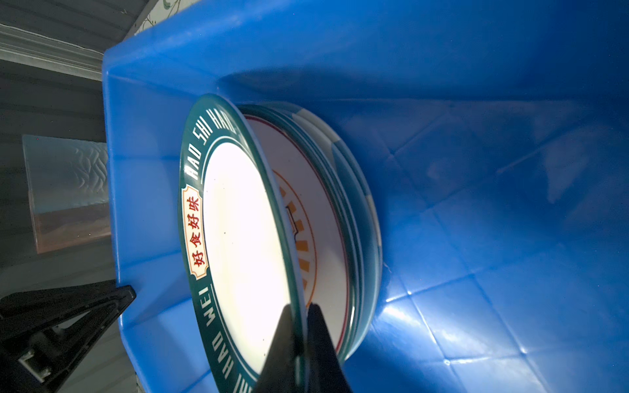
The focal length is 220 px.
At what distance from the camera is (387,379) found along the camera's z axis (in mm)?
147

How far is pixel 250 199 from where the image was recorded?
14.8 cm

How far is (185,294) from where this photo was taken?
24.9 centimetres

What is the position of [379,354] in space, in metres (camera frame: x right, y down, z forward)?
(0.052, 0.103, 0.149)

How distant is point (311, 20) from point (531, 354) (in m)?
0.16

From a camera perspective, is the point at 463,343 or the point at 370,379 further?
the point at 370,379

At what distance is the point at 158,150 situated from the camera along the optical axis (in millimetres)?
207

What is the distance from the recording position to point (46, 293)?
0.18 m

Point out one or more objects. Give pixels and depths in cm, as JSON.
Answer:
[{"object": "lettered plate", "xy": [238, 238], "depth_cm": 17.2}]

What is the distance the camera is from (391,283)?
0.14m

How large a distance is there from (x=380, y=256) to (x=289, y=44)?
11.2 centimetres

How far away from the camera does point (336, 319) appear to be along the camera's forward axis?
0.12 m

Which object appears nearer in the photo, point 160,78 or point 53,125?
point 160,78

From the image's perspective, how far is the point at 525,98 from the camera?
0.314 ft

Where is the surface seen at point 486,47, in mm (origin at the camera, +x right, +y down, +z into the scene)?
(56, -41, 67)

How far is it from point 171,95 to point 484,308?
0.864ft

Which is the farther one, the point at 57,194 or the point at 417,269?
the point at 57,194

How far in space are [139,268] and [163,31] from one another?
0.20 metres
